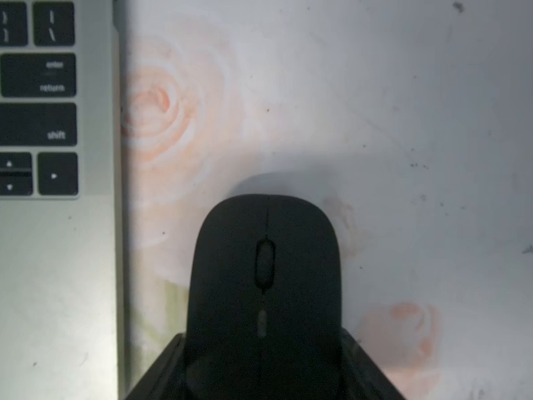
Query: How far left/right must the TCP travel to sit in line with the flat black mouse near 264,262? Tell me briefly.
Result: Approximately 0.3 cm to the right.
